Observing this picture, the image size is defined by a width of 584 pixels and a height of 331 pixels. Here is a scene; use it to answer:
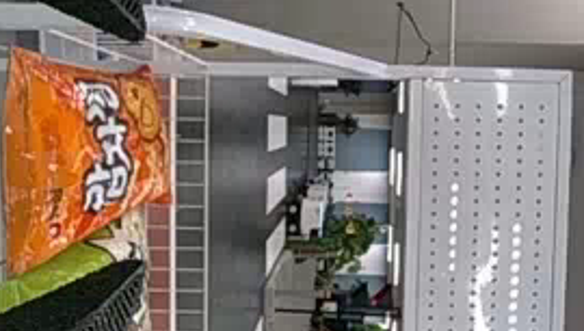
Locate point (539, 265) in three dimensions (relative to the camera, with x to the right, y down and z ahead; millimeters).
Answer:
(299, 121, 547)

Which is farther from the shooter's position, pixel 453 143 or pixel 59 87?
pixel 453 143

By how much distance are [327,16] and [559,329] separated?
5.936 feet

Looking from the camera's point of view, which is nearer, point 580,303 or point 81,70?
point 81,70

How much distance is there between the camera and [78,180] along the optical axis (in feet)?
1.305

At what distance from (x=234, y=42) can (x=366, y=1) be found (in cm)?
189.0

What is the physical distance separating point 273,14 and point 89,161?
1883 mm

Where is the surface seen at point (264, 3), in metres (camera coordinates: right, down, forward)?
(-0.122, -0.750, 2.154)

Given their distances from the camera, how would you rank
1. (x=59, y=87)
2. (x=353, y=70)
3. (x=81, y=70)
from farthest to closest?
(x=353, y=70) → (x=81, y=70) → (x=59, y=87)

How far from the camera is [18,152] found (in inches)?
14.05

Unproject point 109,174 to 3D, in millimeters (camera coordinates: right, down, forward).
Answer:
(-161, 7, 429)

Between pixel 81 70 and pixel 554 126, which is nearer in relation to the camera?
pixel 81 70

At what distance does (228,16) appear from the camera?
2182mm

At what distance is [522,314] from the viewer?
1.816 ft

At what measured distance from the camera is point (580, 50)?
2090 mm

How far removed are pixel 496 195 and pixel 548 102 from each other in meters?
0.127

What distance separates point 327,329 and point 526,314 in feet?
24.682

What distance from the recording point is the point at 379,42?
2107mm

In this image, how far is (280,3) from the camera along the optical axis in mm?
2144

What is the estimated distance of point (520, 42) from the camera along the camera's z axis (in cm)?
201.2

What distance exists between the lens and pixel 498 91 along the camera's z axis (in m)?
0.536

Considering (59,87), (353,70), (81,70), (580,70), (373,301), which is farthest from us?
(373,301)

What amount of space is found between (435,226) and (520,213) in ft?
0.336
